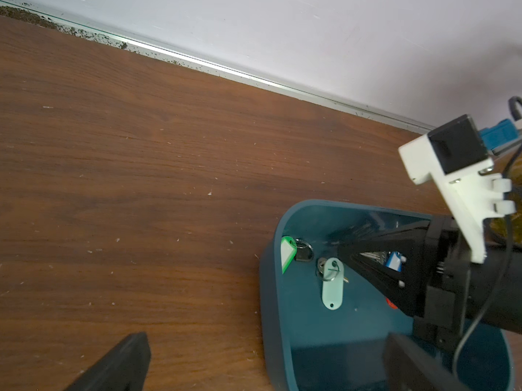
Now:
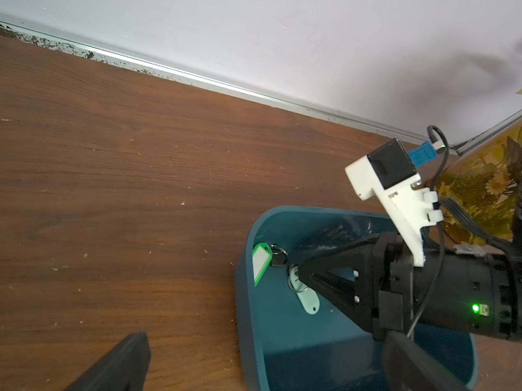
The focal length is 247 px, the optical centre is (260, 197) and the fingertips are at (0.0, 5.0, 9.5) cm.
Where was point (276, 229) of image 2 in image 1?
[302, 223]
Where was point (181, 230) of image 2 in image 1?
[208, 220]
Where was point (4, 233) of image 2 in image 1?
[45, 215]
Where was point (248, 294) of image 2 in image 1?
[275, 285]
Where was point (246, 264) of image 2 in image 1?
[274, 256]
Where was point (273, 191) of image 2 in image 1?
[299, 185]
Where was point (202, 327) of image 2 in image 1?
[226, 317]
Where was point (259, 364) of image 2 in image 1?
[286, 357]
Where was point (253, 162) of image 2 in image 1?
[279, 155]
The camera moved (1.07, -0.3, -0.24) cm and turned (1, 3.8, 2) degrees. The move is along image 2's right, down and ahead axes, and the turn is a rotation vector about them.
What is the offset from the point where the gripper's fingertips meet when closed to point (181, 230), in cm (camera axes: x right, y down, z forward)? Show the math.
Match in image 1: (208, 220)
Lens distortion: small
Without the rotation = (208, 220) rotated by (-1, -3.8, -2) degrees = (191, 227)
Shift in x = 191 - 181 = 10 px
Pixels from centre = 191 - 260 = -69 px
Depth = (focal length · move right - pixels from centre · move ahead) / shift = (247 · 1.07 - (-69) · (-0.24)) / 10 = (264.29 - 16.56) / 10 = 247.73 / 10 = 24.8 cm
Right of the camera ≈ -8.0 cm
Down from the camera ≈ 3.0 cm
Offset = (right, down, depth) - fingertips = (-8.0, 3.0, 24.8) - (0.0, 5.0, 9.5) = (-8.0, -2.0, 15.3) cm
Would the fingertips close on that exact spot? no
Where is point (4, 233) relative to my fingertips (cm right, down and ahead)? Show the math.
Match in image 1: (45, 215)
Lens distortion: small
Without the rotation = (45, 215) rotated by (-1, -3.8, -2) degrees = (15, 229)
Shift in x = 15 - 4 = 11 px
Pixels from centre = 15 - 260 = -245 px
Depth = (focal length · move right - pixels from centre · move ahead) / shift = (247 · 1.07 - (-245) · (-0.24)) / 11 = (264.29 - 58.8) / 11 = 205.49 / 11 = 18.7 cm
Right of the camera ≈ -19.5 cm
Down from the camera ≈ 2.5 cm
Offset = (right, down, depth) - fingertips = (-19.5, 2.5, 18.7) - (0.0, 5.0, 9.5) = (-19.5, -2.5, 9.2) cm
Would the fingertips close on that exact spot? no
